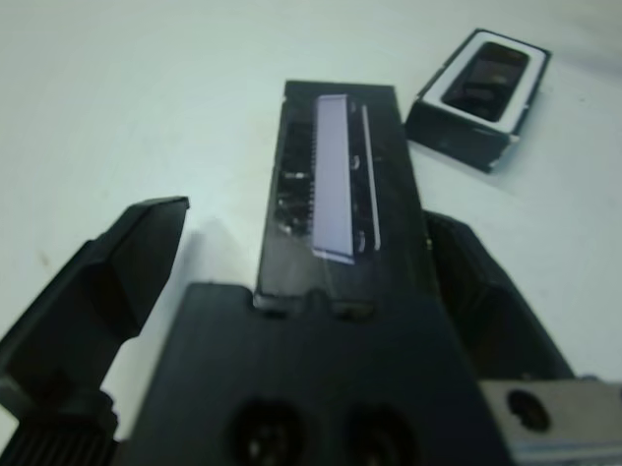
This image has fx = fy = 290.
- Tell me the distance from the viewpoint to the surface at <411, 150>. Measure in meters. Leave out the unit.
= 0.159
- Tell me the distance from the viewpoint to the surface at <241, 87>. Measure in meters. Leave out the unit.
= 0.185
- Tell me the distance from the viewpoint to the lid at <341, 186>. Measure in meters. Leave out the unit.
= 0.108
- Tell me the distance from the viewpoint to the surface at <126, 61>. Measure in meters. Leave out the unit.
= 0.198
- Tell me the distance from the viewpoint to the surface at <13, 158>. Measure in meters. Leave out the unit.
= 0.142
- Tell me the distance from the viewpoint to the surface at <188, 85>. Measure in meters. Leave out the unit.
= 0.185
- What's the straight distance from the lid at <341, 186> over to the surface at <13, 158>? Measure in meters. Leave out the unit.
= 0.174
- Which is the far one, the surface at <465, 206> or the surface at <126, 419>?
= surface at <465, 206>
